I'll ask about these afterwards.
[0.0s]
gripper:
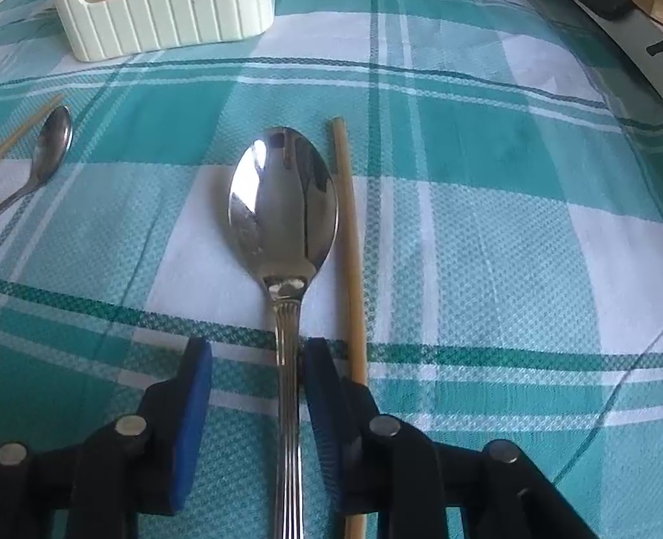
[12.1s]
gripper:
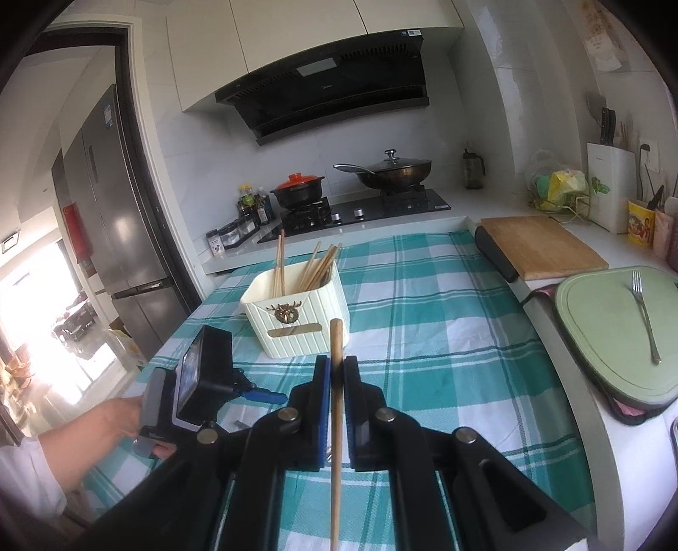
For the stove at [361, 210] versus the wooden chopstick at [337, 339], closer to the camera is the wooden chopstick.
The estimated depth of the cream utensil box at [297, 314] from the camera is 0.402 m.
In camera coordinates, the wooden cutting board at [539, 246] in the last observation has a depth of 0.399 m.
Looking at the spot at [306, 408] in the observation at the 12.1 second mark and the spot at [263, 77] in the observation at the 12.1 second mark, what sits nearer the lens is the spot at [306, 408] in the observation at the 12.1 second mark.
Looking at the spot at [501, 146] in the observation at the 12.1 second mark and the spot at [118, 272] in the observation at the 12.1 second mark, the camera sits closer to the spot at [501, 146] in the observation at the 12.1 second mark.
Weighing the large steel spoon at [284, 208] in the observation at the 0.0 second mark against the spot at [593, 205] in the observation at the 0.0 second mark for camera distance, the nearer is the large steel spoon at [284, 208] in the observation at the 0.0 second mark.
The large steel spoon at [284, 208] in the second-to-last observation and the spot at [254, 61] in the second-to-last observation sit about 0.132 m from each other.
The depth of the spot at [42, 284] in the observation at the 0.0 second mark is 0.134 m.
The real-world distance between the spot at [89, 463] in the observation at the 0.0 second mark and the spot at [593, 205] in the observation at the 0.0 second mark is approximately 0.219 m.
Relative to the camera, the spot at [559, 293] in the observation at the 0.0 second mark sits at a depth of 0.143 m.
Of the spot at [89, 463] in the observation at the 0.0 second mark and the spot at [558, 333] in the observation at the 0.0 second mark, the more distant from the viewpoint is the spot at [558, 333] in the observation at the 0.0 second mark.
